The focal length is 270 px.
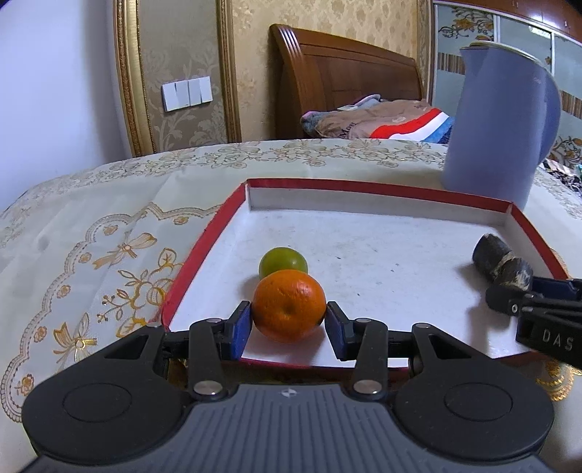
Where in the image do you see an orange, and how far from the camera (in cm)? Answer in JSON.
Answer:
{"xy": [288, 306], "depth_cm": 13.4}

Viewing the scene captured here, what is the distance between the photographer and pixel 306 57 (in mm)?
977

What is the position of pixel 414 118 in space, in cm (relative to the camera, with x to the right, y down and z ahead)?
(65.8, -64.6, 120.8)

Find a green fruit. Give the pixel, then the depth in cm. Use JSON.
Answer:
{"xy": [283, 261], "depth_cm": 17.3}

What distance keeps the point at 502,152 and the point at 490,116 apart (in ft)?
0.161

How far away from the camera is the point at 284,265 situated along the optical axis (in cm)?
17.2

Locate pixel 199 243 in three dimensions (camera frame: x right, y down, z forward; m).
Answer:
(-0.066, 0.001, 0.197)

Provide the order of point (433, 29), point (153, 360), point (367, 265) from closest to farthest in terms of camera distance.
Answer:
point (153, 360)
point (367, 265)
point (433, 29)

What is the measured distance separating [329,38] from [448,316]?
54.45 inches

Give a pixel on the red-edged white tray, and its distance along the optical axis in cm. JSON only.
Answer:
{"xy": [382, 193], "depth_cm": 26.7}

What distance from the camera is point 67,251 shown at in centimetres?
24.4

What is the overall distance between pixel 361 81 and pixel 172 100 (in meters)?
1.065

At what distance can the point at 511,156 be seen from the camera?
249 millimetres

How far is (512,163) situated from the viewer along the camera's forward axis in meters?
0.252

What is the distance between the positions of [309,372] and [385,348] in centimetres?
5.2

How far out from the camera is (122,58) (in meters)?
0.515

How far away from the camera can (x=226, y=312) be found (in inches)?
7.21

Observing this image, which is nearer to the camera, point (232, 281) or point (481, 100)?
point (232, 281)

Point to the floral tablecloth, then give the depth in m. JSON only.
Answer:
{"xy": [91, 255], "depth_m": 0.239}

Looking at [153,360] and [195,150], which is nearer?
[153,360]

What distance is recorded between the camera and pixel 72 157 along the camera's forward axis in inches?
23.60
